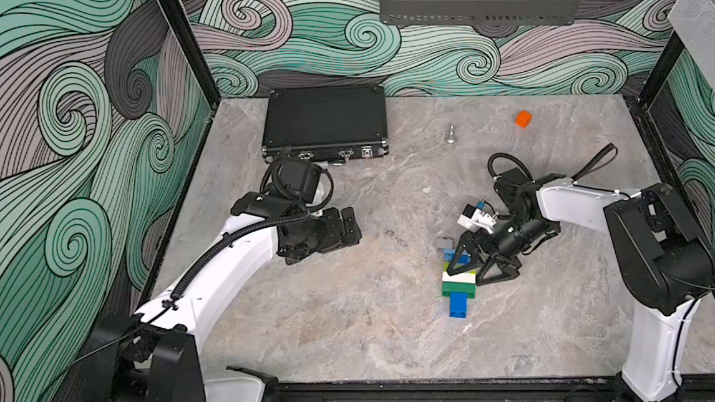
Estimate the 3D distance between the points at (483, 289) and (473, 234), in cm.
13.8
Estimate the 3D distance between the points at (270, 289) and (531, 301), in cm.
51.6
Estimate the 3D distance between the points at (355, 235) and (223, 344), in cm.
33.7
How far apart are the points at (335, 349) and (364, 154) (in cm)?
42.9
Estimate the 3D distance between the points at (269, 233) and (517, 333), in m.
0.530
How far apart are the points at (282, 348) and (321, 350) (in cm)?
7.1
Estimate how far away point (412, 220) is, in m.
1.004
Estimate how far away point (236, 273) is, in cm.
51.0
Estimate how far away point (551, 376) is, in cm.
80.7
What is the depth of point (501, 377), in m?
0.810
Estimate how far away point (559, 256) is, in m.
0.949
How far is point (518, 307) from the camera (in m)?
0.877
